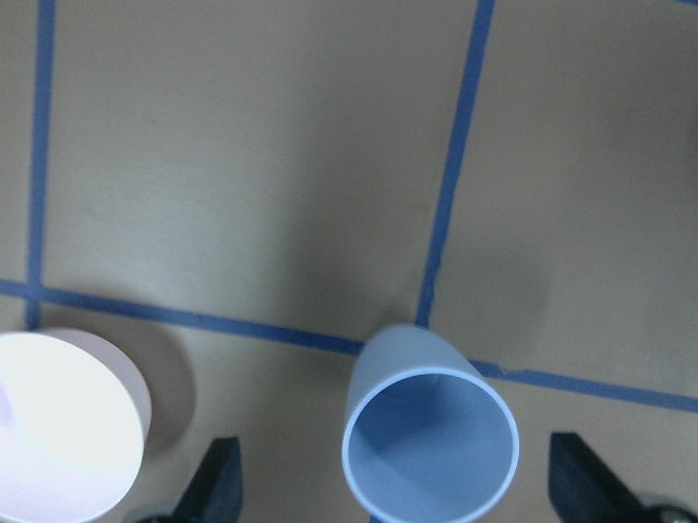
**Question:** Quick check: fingertips to the cup at pixel x=430, y=444, along the approach axis, how far? In cm, please.
**Answer:** 14.3cm.

**Question:** How far to the side of the end effector does the cup at pixel x=430, y=444 lie? In cm, please.
**Answer:** Right: 3.5cm.

